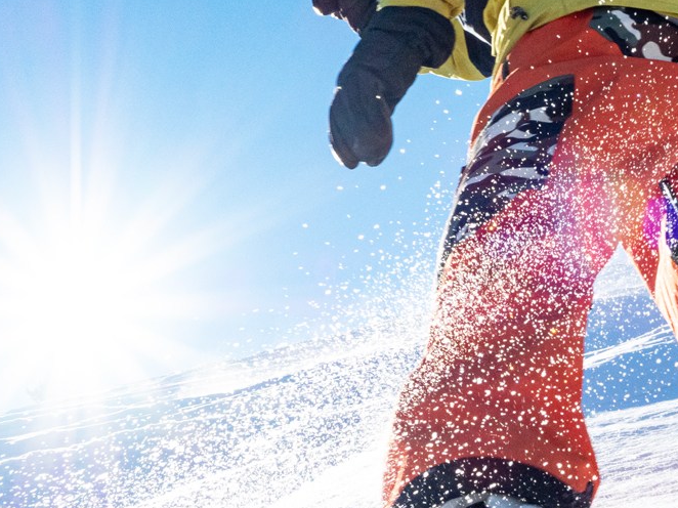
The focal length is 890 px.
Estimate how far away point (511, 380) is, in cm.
90.4
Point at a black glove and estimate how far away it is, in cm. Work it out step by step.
Location: (383, 78)
Edge pixels: (337, 158), (423, 9)
Span in pixels = sqrt((423 - 337)^2 + (158 - 9)^2) = 172 px
Actual span: about 22.0 cm
Distance = focal length * actual span / span in pixels = 890 * 22.0 / 172 = 113.8 cm
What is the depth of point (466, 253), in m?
0.974
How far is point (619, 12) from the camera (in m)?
1.112
